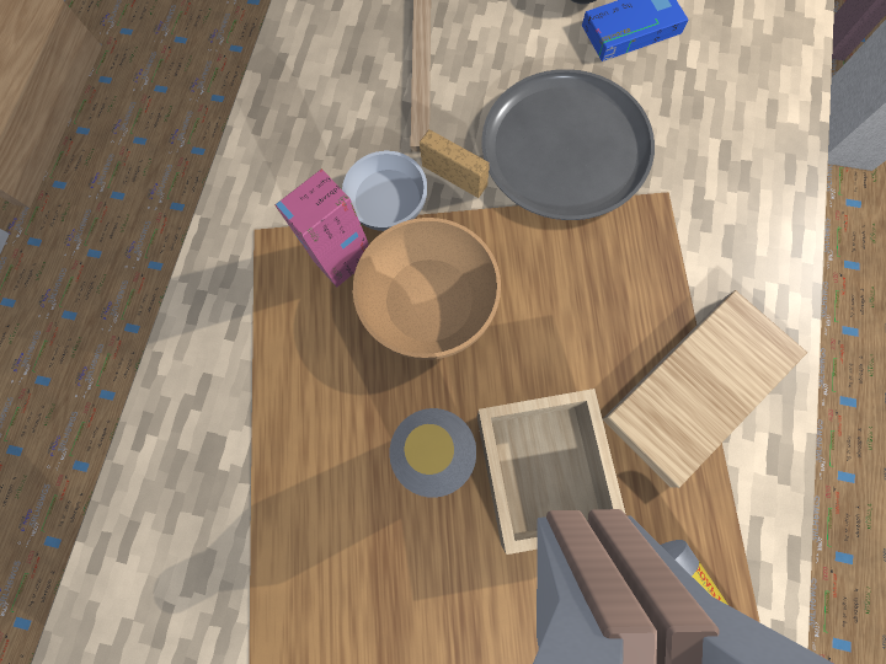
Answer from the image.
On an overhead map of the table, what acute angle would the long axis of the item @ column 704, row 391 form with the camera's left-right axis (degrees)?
43

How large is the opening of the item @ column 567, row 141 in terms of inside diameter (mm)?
158

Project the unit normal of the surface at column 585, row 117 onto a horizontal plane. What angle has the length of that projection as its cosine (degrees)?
90

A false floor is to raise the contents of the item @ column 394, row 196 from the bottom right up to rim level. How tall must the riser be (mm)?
19

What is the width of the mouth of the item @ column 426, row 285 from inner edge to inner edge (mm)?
118

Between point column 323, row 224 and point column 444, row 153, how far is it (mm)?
151

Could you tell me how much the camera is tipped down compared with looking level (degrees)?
75

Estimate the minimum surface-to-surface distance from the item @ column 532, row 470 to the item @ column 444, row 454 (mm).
8

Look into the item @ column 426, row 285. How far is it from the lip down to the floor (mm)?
39

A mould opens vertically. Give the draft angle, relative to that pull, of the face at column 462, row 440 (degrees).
31

